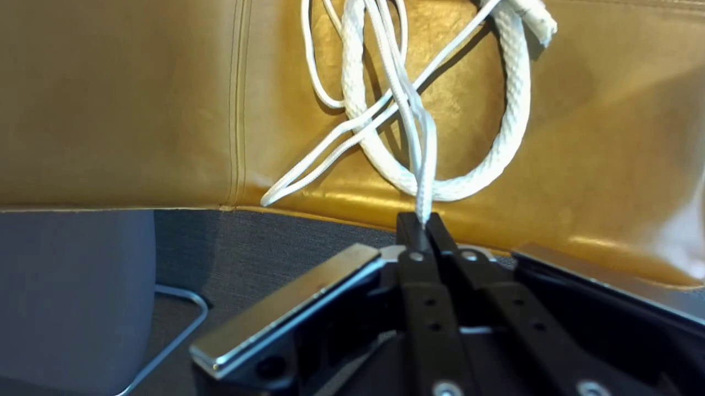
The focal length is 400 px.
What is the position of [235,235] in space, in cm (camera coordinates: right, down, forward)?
(-34.5, 10.7, 118.8)

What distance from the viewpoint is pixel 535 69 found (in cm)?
33.2

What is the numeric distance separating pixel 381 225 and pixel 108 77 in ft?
0.753

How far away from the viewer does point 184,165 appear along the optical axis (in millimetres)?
290

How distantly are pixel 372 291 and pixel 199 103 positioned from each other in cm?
23.9

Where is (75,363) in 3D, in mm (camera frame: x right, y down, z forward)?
(-500, 299, 729)

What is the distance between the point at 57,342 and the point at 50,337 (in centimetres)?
1.5

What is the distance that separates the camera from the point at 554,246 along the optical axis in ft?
1.113

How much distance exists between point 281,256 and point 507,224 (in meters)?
0.917

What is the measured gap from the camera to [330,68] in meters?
0.348

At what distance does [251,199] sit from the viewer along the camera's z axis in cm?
35.0

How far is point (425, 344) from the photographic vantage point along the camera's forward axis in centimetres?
8.2

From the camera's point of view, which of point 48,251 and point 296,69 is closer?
point 296,69

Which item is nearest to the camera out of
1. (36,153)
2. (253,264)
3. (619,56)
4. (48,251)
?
(36,153)

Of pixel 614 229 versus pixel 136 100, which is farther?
pixel 614 229

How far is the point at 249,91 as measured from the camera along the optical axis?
0.344 m

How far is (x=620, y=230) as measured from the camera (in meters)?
0.333
